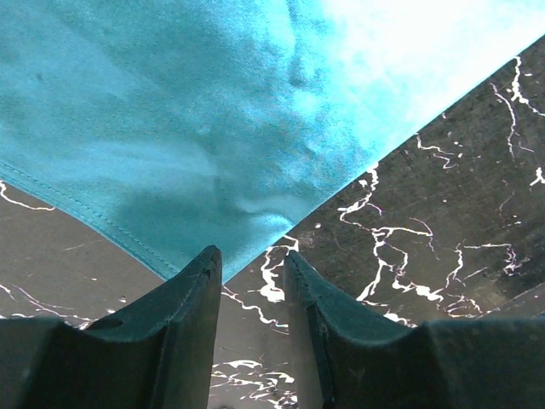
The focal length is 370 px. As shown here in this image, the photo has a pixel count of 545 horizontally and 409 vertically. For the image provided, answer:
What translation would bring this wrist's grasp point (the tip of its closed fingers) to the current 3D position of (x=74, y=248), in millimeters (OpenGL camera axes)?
(-82, -1, -15)

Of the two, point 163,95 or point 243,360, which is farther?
point 243,360

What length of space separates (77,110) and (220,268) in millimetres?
75

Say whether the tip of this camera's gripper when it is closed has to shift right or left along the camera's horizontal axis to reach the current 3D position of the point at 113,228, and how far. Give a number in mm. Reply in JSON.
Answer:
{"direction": "left", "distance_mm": 59}

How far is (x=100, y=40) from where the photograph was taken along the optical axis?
0.366 feet

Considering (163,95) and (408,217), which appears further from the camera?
(408,217)

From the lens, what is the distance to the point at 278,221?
0.564ft

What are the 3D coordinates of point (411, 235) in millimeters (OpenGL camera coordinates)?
(79, -18, -213)

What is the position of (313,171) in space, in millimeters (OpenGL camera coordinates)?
(17, 14, -159)

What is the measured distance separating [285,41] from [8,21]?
84 millimetres

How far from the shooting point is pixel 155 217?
158 millimetres

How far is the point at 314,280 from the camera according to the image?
10.5 centimetres

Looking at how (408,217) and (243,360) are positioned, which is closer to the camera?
(408,217)

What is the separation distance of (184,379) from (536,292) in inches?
12.89

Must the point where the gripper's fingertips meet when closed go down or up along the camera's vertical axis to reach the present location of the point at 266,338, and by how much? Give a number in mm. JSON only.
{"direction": "down", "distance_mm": 75}

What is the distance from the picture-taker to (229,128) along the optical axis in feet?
0.460

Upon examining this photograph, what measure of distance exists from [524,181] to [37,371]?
0.234 m

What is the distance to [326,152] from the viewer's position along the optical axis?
0.154 metres

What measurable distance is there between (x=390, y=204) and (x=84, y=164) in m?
0.144

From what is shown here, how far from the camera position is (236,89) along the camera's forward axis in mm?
131

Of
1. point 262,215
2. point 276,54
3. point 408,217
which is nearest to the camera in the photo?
point 276,54

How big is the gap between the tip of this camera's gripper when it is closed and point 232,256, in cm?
3.1

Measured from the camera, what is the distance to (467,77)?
0.471 ft

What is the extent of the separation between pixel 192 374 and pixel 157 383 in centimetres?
3.0

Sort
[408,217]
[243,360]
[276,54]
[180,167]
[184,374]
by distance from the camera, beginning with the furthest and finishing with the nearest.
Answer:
[243,360] → [408,217] → [180,167] → [276,54] → [184,374]

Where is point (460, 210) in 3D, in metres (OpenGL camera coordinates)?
(0.104, -0.003, -0.207)

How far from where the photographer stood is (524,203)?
0.711ft
